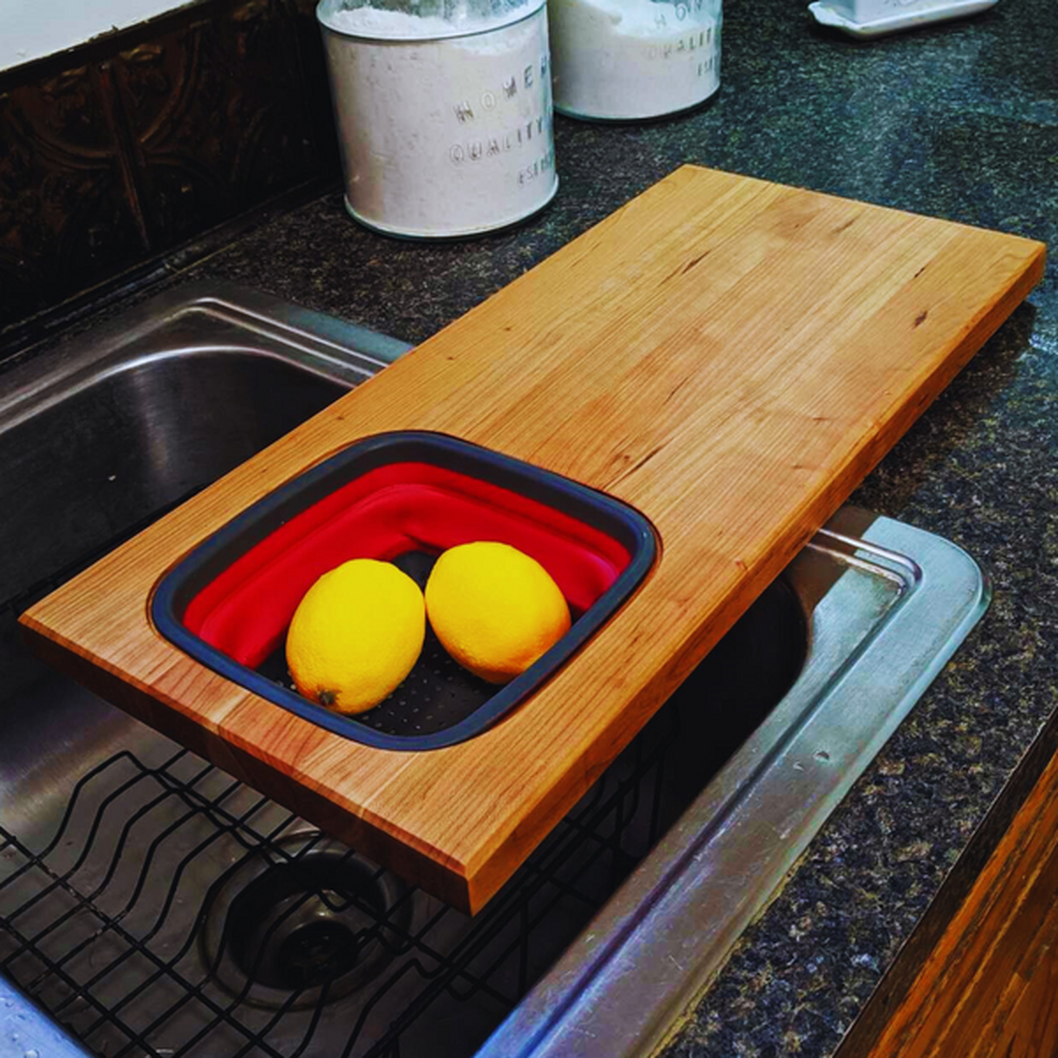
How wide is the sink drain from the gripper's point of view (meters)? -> 0.12 m.
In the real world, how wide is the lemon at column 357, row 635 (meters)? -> 0.06 m.
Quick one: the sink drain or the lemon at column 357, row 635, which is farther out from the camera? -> The sink drain.
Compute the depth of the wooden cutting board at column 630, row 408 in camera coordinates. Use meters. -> 0.98 m.
